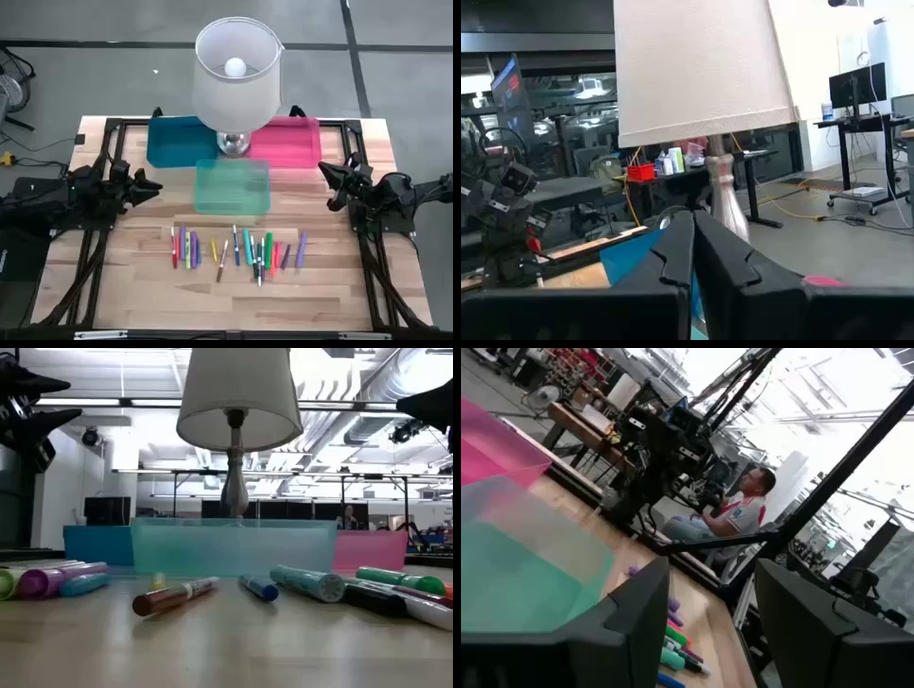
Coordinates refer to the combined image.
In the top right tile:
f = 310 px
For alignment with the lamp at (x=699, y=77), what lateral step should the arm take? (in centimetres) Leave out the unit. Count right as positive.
2.1
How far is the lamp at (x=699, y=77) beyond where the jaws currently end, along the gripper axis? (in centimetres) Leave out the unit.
21.4
